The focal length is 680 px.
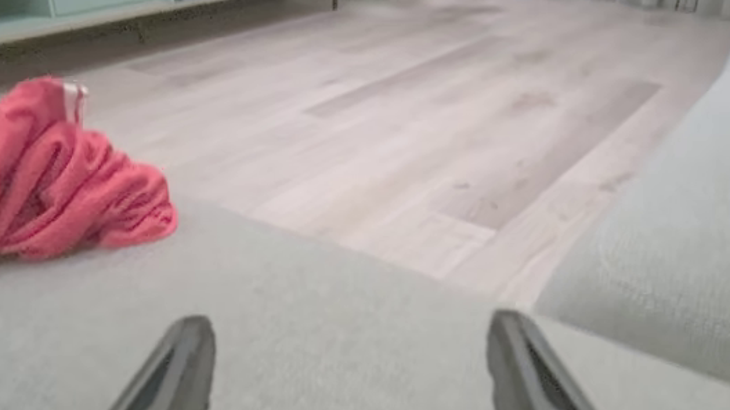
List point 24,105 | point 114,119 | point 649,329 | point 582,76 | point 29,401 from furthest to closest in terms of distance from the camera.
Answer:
point 582,76 → point 114,119 → point 649,329 → point 24,105 → point 29,401

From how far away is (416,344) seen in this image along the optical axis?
0.354 m

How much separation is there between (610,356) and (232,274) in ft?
0.730

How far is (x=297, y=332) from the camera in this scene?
1.163 ft

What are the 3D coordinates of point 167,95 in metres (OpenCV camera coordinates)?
(-0.572, -0.314, 1.995)

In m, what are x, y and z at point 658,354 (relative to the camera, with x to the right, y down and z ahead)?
(0.207, 0.106, 0.478)

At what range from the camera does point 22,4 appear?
207.9 centimetres

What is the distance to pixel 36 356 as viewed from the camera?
1.074ft

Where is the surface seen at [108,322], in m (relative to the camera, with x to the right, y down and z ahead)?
(-0.138, 0.063, 0.357)

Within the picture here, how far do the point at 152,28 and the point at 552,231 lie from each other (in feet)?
6.753

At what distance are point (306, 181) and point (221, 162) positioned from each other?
220 millimetres

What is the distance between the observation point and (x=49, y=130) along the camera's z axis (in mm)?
426

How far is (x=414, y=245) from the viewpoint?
48.90 inches

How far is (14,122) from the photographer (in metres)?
0.411

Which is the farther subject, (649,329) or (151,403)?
(649,329)

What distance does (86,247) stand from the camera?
17.26 inches

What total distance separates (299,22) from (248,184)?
1.652 meters

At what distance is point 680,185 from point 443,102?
1.409 meters

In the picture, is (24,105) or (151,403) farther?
(24,105)

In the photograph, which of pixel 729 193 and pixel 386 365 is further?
pixel 729 193

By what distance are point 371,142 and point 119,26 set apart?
1.474 meters

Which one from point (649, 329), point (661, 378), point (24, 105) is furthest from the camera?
point (649, 329)

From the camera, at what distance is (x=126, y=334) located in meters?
0.345
